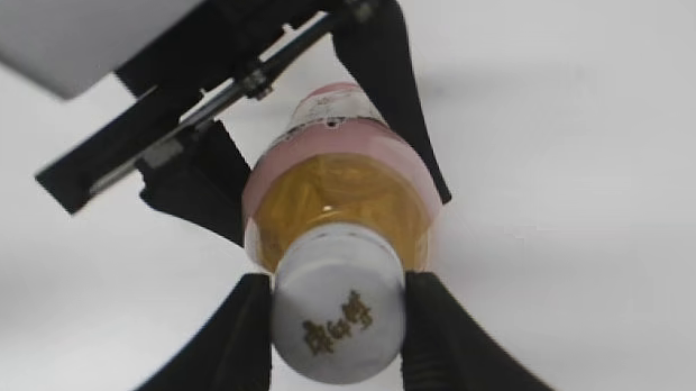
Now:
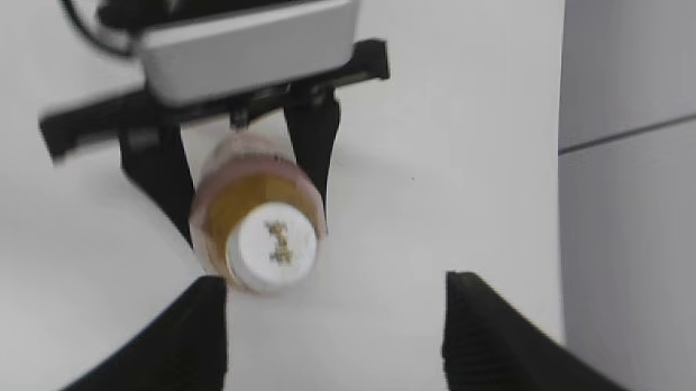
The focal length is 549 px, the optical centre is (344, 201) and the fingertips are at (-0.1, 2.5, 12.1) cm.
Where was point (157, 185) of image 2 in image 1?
[200, 208]
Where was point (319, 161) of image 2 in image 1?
[399, 99]
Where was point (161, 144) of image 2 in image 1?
[187, 152]
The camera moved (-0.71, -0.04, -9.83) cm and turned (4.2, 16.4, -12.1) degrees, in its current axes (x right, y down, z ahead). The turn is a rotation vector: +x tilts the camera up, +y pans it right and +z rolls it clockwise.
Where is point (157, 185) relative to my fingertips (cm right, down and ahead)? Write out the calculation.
In image 1: (200, 208)
Lens distortion: small
Without the rotation = (200, 208) rotated by (-4.2, -16.4, 12.1) degrees = (11, 199)
Parallax in x = 11 - 157 = -146 px
Pixels from centre = 11 - 344 = -333 px
Depth = (focal length · move right - pixels from centre · move ahead) / parallax = (549 · (-0.71) - (-333) · (-9.83)) / (-146) = (-389.79 - 3273.39) / (-146) = -3663.18 / (-146) = 25.1 cm
Right of the camera = (x - centre x) · depth / focal length = (157 - 344) · 25.1 / 549 = -8.5 cm
Down from the camera = (y - centre y) · depth / focal length = (185 - 201) · 25.1 / 549 = -0.7 cm
From the fingertips = (right, down, depth) - fingertips = (-8.5, -0.7, 25.1) - (-0.1, 2.5, 12.1) = (-8.4, -3.2, 13.0) cm
Between the fingers? no
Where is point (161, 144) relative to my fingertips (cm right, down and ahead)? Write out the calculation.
In image 1: (187, 152)
Lens distortion: small
Without the rotation = (187, 152) rotated by (-4.2, -16.4, 12.1) degrees = (11, 135)
Parallax in x = 11 - 161 = -150 px
Pixels from centre = 11 - 344 = -333 px
Depth = (focal length · move right - pixels from centre · move ahead) / parallax = (549 · (-0.71) - (-333) · (-9.83)) / (-150) = (-389.79 - 3273.39) / (-150) = -3663.18 / (-150) = 24.4 cm
Right of the camera = (x - centre x) · depth / focal length = (161 - 344) · 24.4 / 549 = -8.1 cm
Down from the camera = (y - centre y) · depth / focal length = (144 - 201) · 24.4 / 549 = -2.5 cm
From the fingertips = (right, down, depth) - fingertips = (-8.1, -2.5, 24.4) - (-0.1, 2.5, 12.1) = (-8.0, -5.0, 12.3) cm
Between the fingers? no
